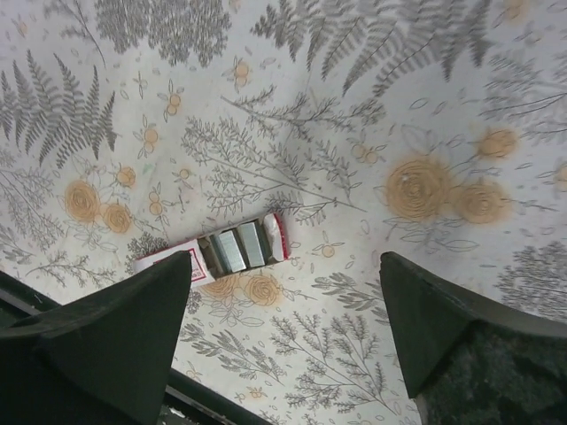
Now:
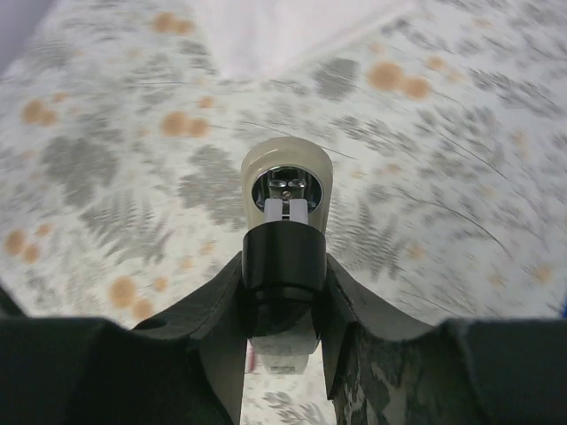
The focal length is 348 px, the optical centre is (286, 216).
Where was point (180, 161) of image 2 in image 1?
out of view
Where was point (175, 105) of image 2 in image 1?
out of view
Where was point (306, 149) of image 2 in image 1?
moved
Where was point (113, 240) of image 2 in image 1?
[40, 134]
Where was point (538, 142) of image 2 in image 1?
out of view
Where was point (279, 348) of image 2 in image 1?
moved
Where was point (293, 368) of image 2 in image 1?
moved
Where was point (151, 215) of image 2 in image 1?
[75, 81]
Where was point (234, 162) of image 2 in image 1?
out of view
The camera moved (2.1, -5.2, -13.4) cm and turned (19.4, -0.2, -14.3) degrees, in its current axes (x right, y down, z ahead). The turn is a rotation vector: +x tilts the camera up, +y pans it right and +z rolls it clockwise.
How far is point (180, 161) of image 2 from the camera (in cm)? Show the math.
Same point in image 1: out of view, so can't triangulate
Depth by eye ≈ 46.7 cm
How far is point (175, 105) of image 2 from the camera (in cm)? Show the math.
Same point in image 1: out of view, so can't triangulate
Depth by eye ≈ 49.0 cm
